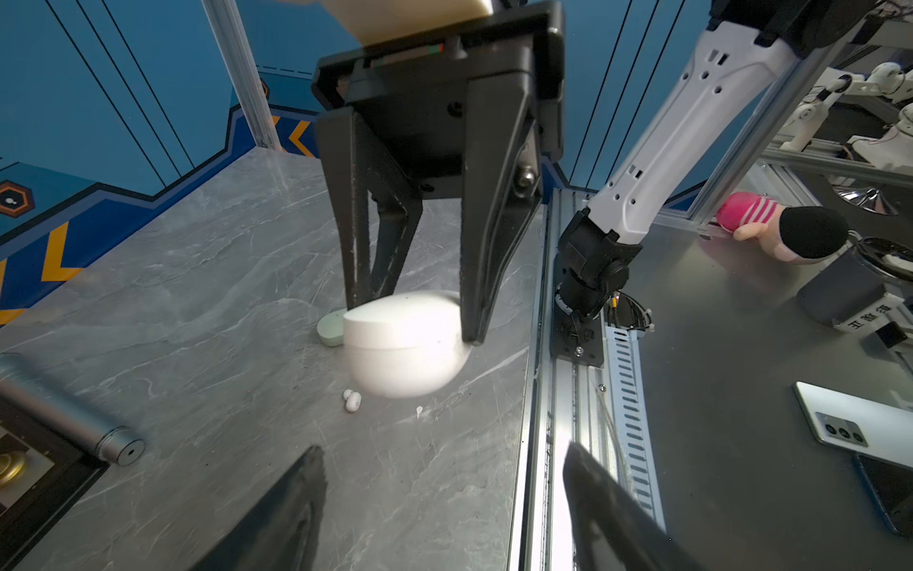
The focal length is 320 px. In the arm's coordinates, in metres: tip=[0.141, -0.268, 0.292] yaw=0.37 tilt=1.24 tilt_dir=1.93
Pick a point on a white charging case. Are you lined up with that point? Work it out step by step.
White charging case: pixel (407, 351)
Going straight down, the gripper lands at: (430, 566)
Offset right in the picture ≈ -0.011 m
Offset up in the picture ≈ 0.021 m
Picture right, in the arm's axes = (cos(yaw), sin(yaw)) = (cos(0.37), sin(0.37)) = (0.932, 0.362)
Picture up, in the arm's axes = (-sin(yaw), cos(yaw)) = (-0.362, 0.932)
Move = offset right × picture right + offset up × picture up = -0.011 × (0.932, 0.362) + 0.021 × (-0.362, 0.932) = (-0.018, 0.016) m
Target = tip + move = (0.141, -0.268) + (-0.018, 0.016) = (0.123, -0.252) m
Length of the move = √((-0.018)² + 0.016²) = 0.024 m
Lined up (within 0.02 m)? 0.024 ≥ 0.02, so no
